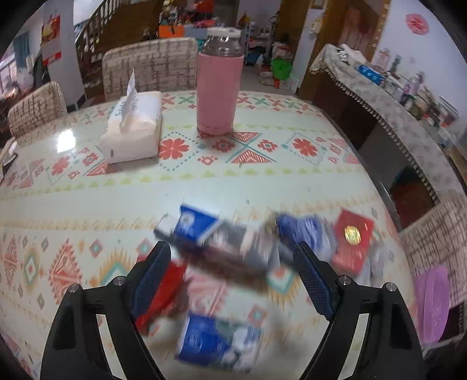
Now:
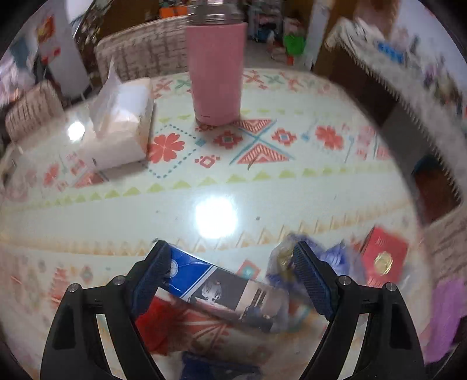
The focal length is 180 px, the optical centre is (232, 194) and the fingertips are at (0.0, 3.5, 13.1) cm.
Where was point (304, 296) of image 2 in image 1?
[288, 261]
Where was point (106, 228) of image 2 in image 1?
[120, 208]
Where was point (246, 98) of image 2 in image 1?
[237, 115]
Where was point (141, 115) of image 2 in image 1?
[157, 120]
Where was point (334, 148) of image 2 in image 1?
[309, 155]
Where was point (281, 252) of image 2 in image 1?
[267, 223]
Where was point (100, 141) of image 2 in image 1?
[123, 136]
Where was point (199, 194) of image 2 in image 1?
[201, 183]
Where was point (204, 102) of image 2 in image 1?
[207, 115]
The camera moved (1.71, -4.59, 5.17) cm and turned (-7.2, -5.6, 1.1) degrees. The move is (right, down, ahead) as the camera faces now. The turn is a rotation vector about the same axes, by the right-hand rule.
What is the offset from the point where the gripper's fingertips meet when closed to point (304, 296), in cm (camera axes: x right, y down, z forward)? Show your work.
Same point in image 1: (288, 261)
Lens distortion: too large to triangulate
Depth: about 14.7 cm
Right of the camera: about 7.1 cm
Down from the camera: about 10.1 cm
Offset = (right, down, depth) - fingertips = (7.1, 10.1, 14.7) - (0.0, 3.5, 13.1) = (7.1, 6.6, 1.6) cm
If I closed now, would that point be between the fingertips? no
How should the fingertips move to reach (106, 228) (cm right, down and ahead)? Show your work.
Same point in image 1: (120, 208)
Lens distortion: too large to triangulate
Depth: about 17.0 cm
Right of the camera: about -14.7 cm
Down from the camera: about 3.9 cm
Offset = (right, down, depth) - fingertips = (-14.7, 3.9, 17.0) - (0.0, 3.5, 13.1) = (-14.7, 0.4, 3.9) cm
If I closed now, would that point be between the fingertips? no
